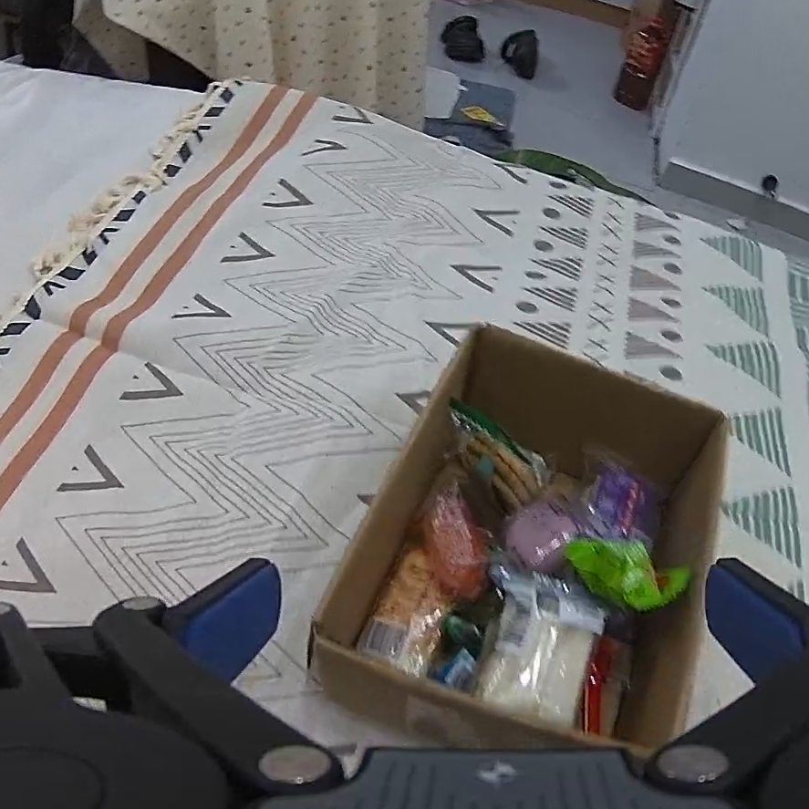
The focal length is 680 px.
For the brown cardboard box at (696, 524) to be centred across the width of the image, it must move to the left.
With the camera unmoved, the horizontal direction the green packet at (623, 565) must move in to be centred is left.
